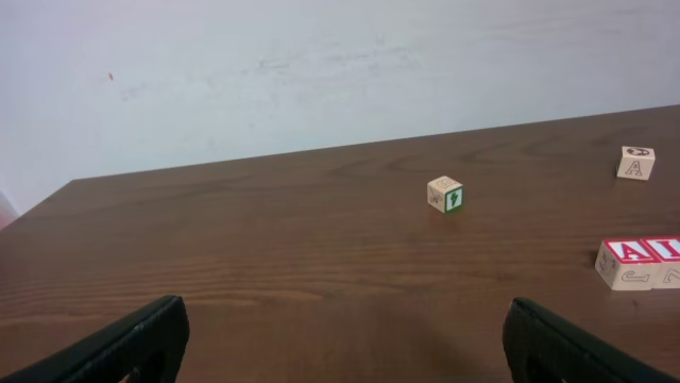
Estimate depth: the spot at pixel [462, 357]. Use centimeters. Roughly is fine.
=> Approx. 25 cm
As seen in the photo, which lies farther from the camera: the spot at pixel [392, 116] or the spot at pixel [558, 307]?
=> The spot at pixel [392, 116]
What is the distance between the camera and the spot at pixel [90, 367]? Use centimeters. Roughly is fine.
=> Approx. 6 cm
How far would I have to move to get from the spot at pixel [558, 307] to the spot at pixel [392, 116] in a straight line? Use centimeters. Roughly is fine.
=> Approx. 43 cm
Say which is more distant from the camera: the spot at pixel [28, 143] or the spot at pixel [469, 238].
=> The spot at pixel [28, 143]
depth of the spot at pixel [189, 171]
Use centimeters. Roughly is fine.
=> Approx. 63 cm
